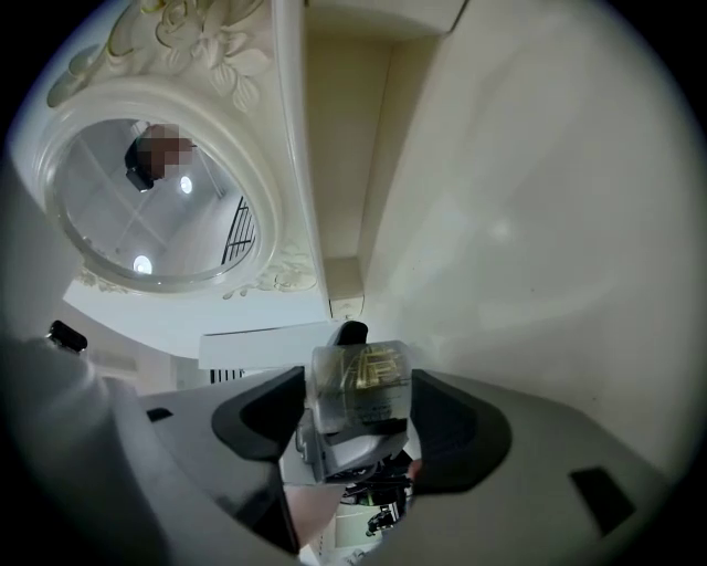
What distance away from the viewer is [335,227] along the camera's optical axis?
0.991ft

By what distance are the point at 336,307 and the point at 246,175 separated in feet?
1.066

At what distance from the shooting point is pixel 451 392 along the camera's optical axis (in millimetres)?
64

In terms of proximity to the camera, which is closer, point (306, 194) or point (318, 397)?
point (318, 397)

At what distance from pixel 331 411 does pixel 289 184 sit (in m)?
0.258

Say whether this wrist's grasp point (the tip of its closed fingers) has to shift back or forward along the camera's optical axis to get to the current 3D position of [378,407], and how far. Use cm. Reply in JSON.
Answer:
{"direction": "back", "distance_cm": 2.0}

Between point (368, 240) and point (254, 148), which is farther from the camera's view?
point (368, 240)

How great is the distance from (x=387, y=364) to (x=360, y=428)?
0.044 meters

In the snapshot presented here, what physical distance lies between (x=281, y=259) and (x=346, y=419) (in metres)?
0.360

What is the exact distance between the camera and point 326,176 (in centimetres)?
20.3

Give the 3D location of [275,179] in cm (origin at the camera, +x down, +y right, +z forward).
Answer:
(-14.0, -10.6, 19.1)

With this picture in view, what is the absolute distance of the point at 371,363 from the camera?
0.098 m

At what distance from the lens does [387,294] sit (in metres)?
0.232

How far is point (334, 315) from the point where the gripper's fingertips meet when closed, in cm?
35.2

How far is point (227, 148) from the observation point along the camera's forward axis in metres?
0.128

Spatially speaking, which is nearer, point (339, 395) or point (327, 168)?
point (339, 395)

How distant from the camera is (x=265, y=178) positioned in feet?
0.591

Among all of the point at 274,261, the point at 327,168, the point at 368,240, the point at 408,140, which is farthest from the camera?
the point at 274,261

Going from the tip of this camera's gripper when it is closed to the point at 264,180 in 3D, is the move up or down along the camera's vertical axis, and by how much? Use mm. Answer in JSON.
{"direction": "up", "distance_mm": 187}

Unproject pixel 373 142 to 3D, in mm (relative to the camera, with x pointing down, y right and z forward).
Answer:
(-173, 24, 167)

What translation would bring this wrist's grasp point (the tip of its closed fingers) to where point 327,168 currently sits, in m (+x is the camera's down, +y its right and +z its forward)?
(-0.204, -0.028, 0.086)

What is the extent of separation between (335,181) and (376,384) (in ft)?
0.794

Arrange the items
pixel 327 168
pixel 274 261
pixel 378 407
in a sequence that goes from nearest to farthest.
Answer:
1. pixel 378 407
2. pixel 327 168
3. pixel 274 261

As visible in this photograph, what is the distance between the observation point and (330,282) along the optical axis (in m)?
0.375

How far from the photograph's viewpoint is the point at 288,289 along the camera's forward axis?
515 millimetres

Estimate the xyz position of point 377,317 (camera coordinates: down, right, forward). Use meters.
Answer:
(0.063, 0.042, 0.304)

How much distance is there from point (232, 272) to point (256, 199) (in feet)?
0.897
